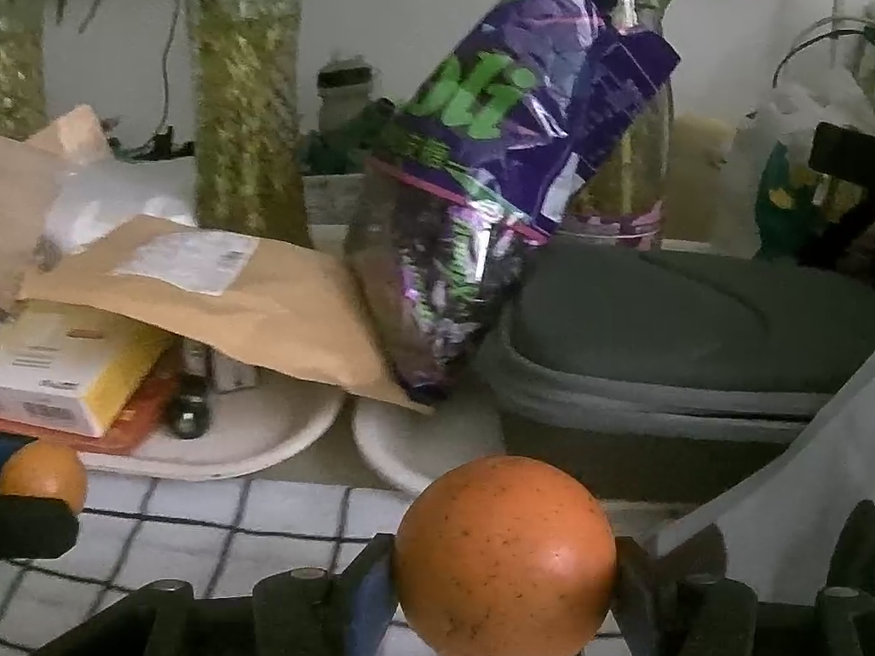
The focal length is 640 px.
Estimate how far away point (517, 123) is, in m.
0.27
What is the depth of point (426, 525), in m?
0.12
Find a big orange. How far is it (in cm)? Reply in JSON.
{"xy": [503, 562], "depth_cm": 11.2}
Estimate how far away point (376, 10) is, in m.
0.75
